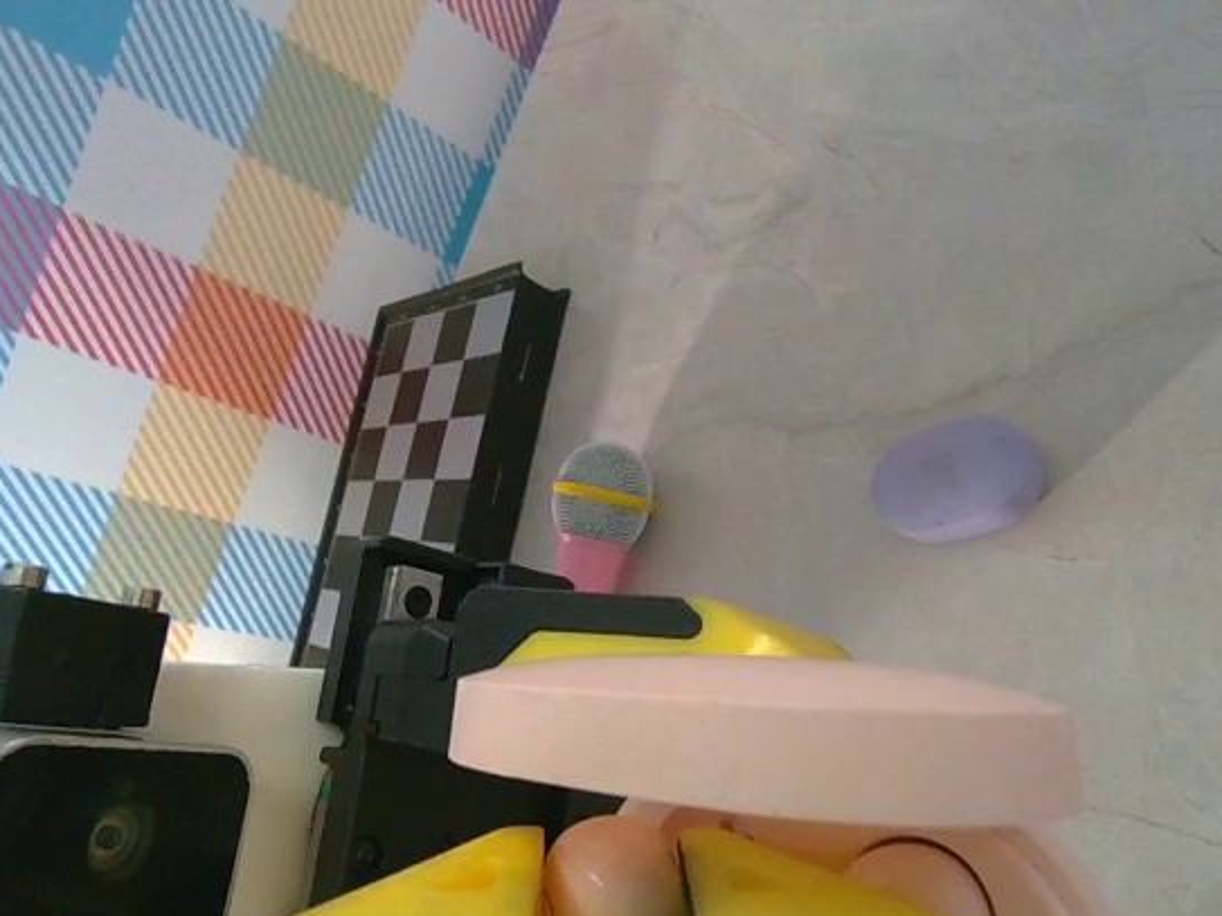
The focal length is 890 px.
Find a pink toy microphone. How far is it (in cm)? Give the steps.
Position in the image: (601, 505)
Opposite edges: (554, 517), (647, 517)
Apparent span = 647 − 554 = 93 px
Real span ≈ 4.6 cm
Distance = focal length × real span ÷ apparent span = 890 × 4.6 ÷ 93 = 44.0 cm
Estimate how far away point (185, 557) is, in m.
0.68
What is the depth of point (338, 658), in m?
0.15
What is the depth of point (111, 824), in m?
0.10
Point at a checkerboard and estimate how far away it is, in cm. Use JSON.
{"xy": [453, 394], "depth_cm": 56.1}
